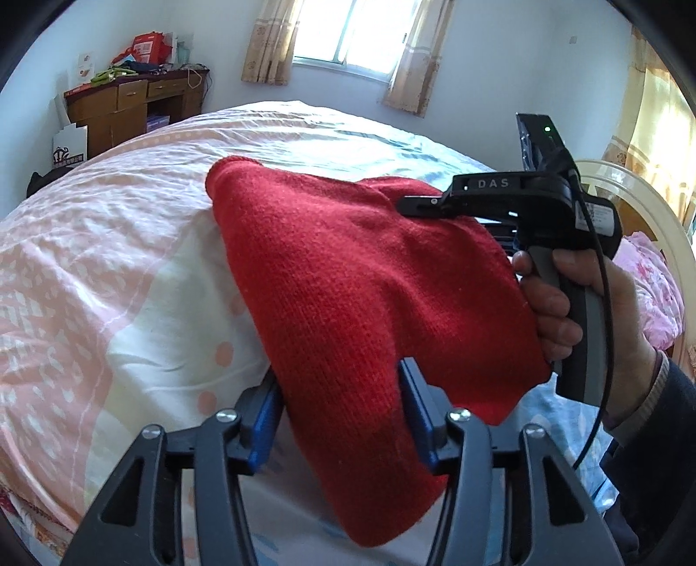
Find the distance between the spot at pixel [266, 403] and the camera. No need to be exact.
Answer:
3 in.
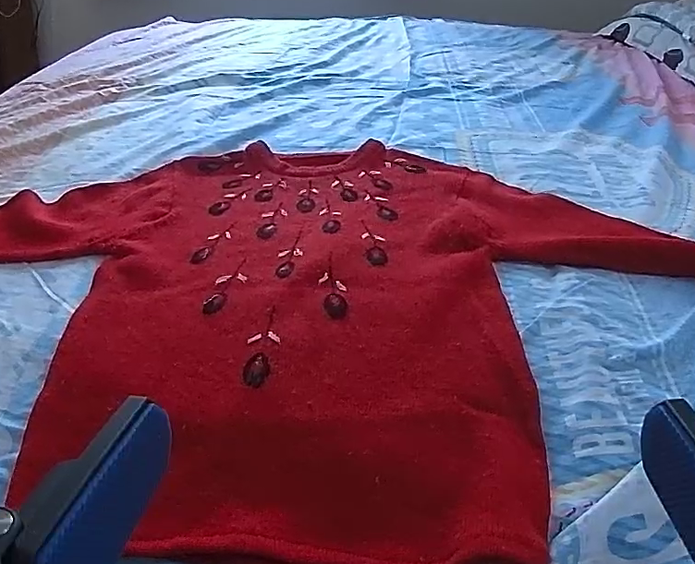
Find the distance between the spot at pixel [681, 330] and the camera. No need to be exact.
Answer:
16 in.
